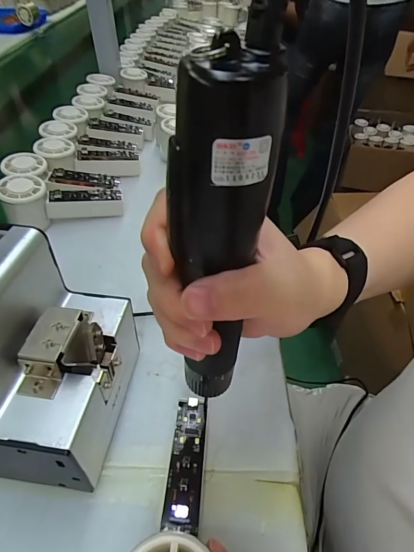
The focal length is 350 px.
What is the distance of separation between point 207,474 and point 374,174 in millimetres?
1471

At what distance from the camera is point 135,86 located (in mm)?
746

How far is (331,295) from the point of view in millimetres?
226

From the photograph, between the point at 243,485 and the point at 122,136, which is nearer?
the point at 243,485

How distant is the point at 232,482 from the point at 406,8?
1.40 meters

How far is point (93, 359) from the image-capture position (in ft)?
0.81

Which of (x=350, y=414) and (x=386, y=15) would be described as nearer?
(x=350, y=414)

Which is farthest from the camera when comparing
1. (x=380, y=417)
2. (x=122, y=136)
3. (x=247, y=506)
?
(x=122, y=136)

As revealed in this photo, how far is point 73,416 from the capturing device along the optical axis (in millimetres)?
216

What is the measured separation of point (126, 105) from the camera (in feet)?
2.27

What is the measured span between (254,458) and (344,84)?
10.33 inches

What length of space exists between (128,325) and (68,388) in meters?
0.09

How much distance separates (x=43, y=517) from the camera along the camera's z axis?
0.24 meters

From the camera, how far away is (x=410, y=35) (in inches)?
48.01

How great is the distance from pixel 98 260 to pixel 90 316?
16.9 cm

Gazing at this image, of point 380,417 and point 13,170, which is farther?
point 13,170

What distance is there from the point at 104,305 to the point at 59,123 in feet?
1.37

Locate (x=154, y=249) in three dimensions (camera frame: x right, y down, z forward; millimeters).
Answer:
(-24, -12, 157)

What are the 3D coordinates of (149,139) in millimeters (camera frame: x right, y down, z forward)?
(-108, -256, 652)

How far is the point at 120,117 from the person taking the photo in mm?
647

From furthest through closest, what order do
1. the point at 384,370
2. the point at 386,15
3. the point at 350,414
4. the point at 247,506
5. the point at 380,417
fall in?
the point at 386,15 → the point at 384,370 → the point at 350,414 → the point at 380,417 → the point at 247,506

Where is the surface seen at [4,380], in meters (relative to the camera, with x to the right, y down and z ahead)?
(-0.135, 0.069, 0.232)

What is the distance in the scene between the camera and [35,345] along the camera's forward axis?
22.7cm
